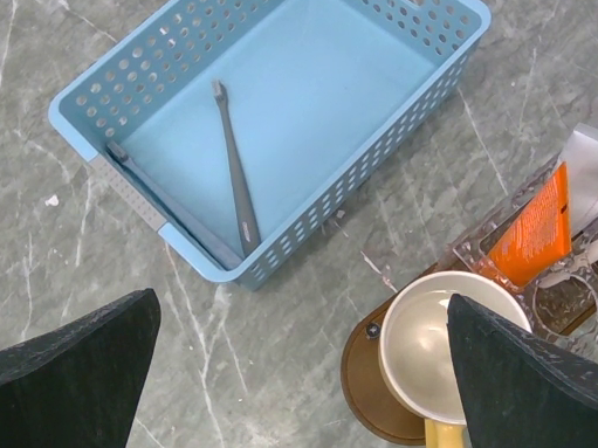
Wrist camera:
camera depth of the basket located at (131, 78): 43.6 centimetres
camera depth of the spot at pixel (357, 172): 39.8 centimetres
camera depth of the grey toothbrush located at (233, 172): 44.7 centimetres
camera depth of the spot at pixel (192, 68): 48.1 centimetres
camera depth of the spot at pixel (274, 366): 39.3 centimetres
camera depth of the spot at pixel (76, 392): 10.2 centimetres
